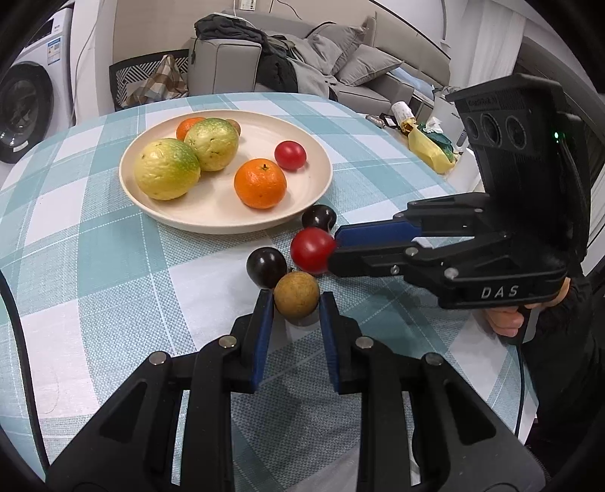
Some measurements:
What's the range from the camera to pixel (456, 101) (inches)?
I'd estimate 4.9 in.
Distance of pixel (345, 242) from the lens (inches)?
Around 6.3 in.
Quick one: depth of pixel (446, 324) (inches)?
It's about 6.0 in away.
